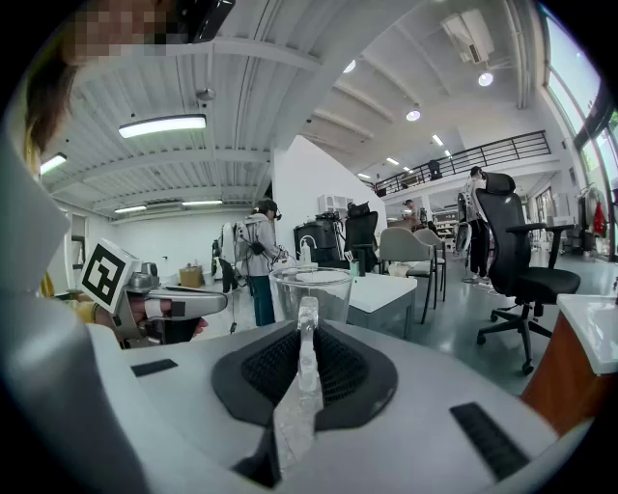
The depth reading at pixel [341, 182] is 388 centimeters.
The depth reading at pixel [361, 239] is 165 centimeters.
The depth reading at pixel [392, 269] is 118 centimeters.
